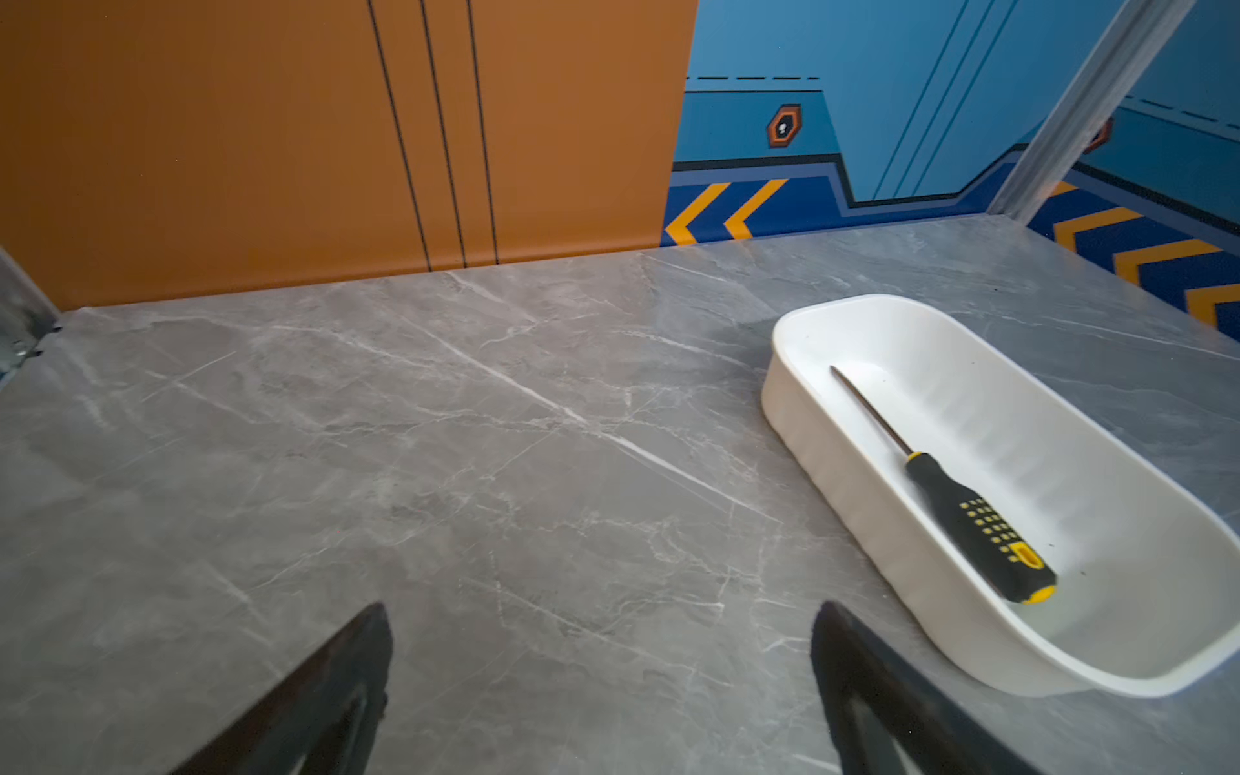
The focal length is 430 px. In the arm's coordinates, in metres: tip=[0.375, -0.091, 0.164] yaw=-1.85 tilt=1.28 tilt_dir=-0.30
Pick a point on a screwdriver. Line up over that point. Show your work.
Screwdriver: pixel (1014, 569)
Going straight down, the gripper lands at: (583, 760)
Error right in the picture: about 0.248 m
Error up in the picture: about 0.078 m
Picture right, in the arm's axes = (cos(yaw), sin(yaw)) = (cos(-1.85), sin(-1.85)) = (-0.276, -0.961)
Picture up, in the arm's axes = (-sin(yaw), cos(yaw)) = (0.961, -0.276)
Move = error right * picture right + error up * picture up = 0.248 * (-0.276, -0.961) + 0.078 * (0.961, -0.276) = (0.007, -0.260) m
Goal = tip + move = (0.375, -0.091) + (0.007, -0.260) = (0.382, -0.351) m
Distance to move = sqrt(0.007^2 + (-0.260)^2) = 0.260 m
Lined up before moving (within 0.02 m)? 0.260 >= 0.02, so no
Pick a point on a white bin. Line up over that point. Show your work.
White bin: pixel (910, 353)
Going straight down, the gripper lands at: (583, 760)
Error right in the picture: about 0.264 m
Error up in the picture: about 0.244 m
Picture right, in the arm's axes = (cos(yaw), sin(yaw)) = (cos(-1.85), sin(-1.85)) = (-0.276, -0.961)
Picture up, in the arm's axes = (-sin(yaw), cos(yaw)) = (0.961, -0.276)
Move = error right * picture right + error up * picture up = 0.264 * (-0.276, -0.961) + 0.244 * (0.961, -0.276) = (0.162, -0.321) m
Goal = tip + move = (0.375, -0.091) + (0.162, -0.321) = (0.537, -0.412) m
Distance to move = sqrt(0.162^2 + (-0.321)^2) = 0.360 m
Lined up before moving (within 0.02 m)? 0.360 >= 0.02, so no
